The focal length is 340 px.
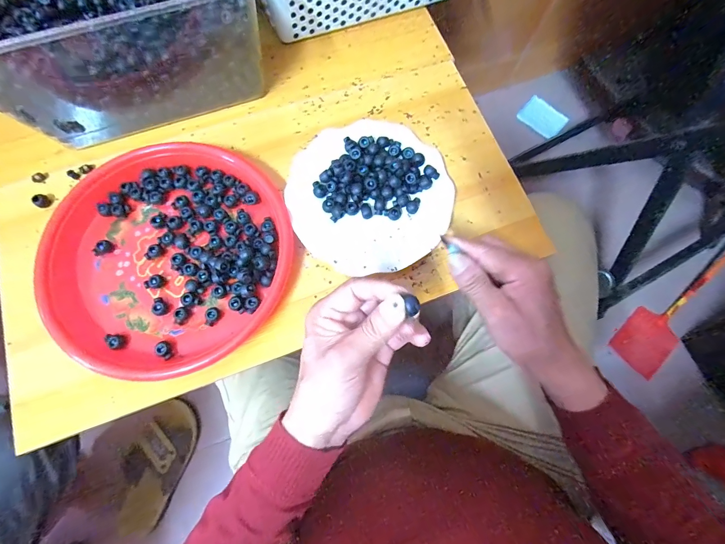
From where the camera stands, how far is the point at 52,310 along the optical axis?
1.092ft

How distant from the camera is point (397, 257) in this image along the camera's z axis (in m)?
0.368

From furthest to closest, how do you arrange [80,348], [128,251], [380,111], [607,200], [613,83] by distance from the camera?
[607,200] > [613,83] > [380,111] > [128,251] > [80,348]

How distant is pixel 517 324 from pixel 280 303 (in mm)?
233

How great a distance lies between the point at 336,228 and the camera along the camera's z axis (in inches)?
15.03

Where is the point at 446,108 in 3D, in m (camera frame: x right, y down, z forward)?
(0.110, -0.214, 0.437)

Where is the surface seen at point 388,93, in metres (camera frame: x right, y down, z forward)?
(0.035, -0.235, 0.440)

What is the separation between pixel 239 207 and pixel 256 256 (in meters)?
0.073

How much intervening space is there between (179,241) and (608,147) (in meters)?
1.072

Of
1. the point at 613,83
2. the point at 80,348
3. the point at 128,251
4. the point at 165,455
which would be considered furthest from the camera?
the point at 613,83

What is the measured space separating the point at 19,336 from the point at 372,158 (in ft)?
1.404

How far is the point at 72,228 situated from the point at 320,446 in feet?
1.135

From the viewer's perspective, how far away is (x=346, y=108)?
1.431ft

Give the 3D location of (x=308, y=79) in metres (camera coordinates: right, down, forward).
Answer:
(-0.071, -0.252, 0.440)

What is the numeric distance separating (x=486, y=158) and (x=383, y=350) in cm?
28.8

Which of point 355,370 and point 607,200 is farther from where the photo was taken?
point 607,200

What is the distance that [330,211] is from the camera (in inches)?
15.10

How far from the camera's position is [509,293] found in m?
0.268

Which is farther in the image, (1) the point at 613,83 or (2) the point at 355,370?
(1) the point at 613,83

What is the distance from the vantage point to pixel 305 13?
0.420 metres

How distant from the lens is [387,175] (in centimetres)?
37.5

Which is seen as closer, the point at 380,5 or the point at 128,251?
the point at 128,251

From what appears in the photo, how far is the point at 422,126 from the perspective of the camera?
0.430 m
